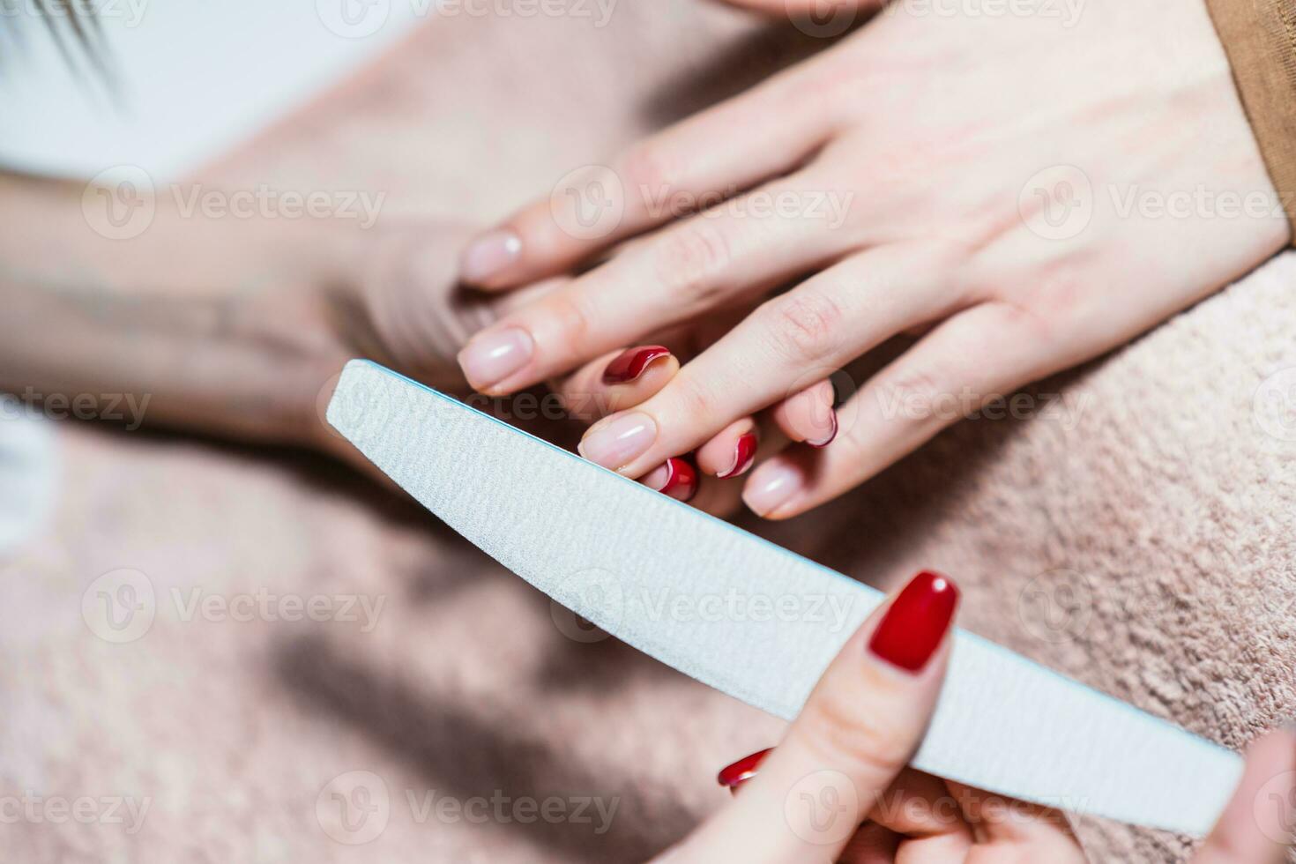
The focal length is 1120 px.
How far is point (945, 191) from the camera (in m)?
0.267
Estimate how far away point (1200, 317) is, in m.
0.255
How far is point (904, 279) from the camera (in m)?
0.262
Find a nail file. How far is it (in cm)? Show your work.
Pixel: (763, 613)
Edge pixels: (328, 412), (1216, 814)
Span in the image = √((1216 − 328)² + (814 − 412)²) = 975 px
Actual span ≈ 17.0 cm
Depth = focal length × actual span ÷ span in the image = 1120 × 17.0 ÷ 975 = 19.5 cm
